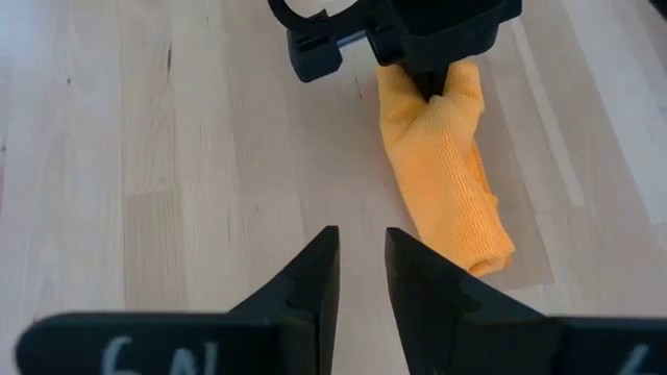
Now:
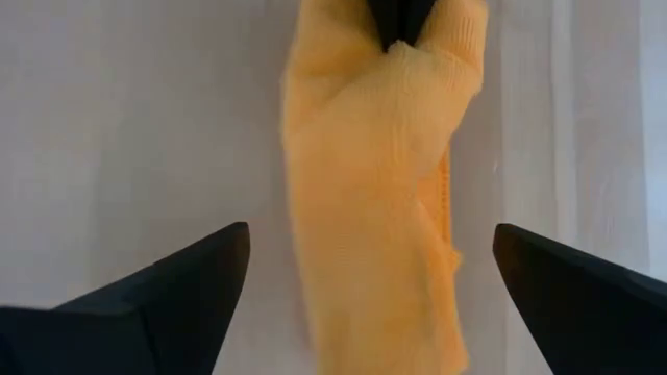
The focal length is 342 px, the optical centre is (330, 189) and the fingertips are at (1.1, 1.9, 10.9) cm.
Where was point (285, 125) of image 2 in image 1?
[385, 145]
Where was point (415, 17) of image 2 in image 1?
[438, 81]
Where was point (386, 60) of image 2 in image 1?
[429, 106]
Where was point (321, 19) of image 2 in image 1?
[391, 92]
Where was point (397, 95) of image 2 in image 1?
[440, 120]
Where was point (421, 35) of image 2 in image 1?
[444, 89]
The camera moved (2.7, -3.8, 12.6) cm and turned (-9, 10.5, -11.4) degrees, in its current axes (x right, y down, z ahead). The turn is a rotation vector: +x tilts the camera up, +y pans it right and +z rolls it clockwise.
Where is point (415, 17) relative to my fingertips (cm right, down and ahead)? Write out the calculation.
Same point in image 1: (438, 81)
Lens distortion: small, but the shift is too small to rely on once the turn is undone
Depth by eye: about 14.3 cm
Right of the camera = (x - centre x) * depth / focal length = (415 - 330) * 14.3 / 342 = 3.6 cm
Down from the camera = (y - centre y) * depth / focal length = (17 - 189) * 14.3 / 342 = -7.2 cm
From the fingertips = (right, down, depth) - fingertips = (3.6, -7.2, 14.3) - (1.1, 1.9, 10.9) = (2.5, -9.1, 3.4) cm
Between the fingers? no
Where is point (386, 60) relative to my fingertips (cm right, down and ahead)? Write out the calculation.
Same point in image 1: (429, 106)
Lens distortion: small
With the camera's turn undone = (429, 106) rotated by (9, -10.5, 11.4) degrees = (387, 67)
Parallax in y = 67 - 60 = 7 px, too small to triangulate
Depth by eye: about 14.0 cm
Right of the camera = (x - centre x) * depth / focal length = (386 - 330) * 14.0 / 342 = 2.3 cm
Down from the camera = (y - centre y) * depth / focal length = (60 - 189) * 14.0 / 342 = -5.3 cm
From the fingertips = (right, down, depth) - fingertips = (2.3, -5.3, 14.0) - (1.1, 1.9, 10.9) = (1.2, -7.2, 3.1) cm
Between the fingers? no
